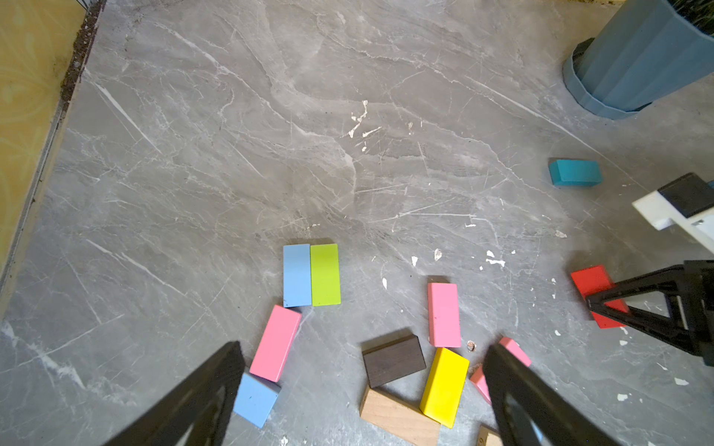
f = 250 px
Only counting the approach direction, the dark brown block at (392, 359) is forward of the fingertip plane by one hundred millimetres.
Moving straight along its axis, the tool tip reaches the level of the teal building block at (571, 172) after two hundred fifty-seven millimetres.
The sideways correction needed to align the end effector with the teal building block at (571, 172) is two hundred eighty-two millimetres to the right.
Compared with the fingertips, the yellow block at (440, 400) sits off to the side by seventy-nine millimetres to the right.
To line the gripper up with the green block at (323, 253), it needs to move thirty-eight millimetres to the left.
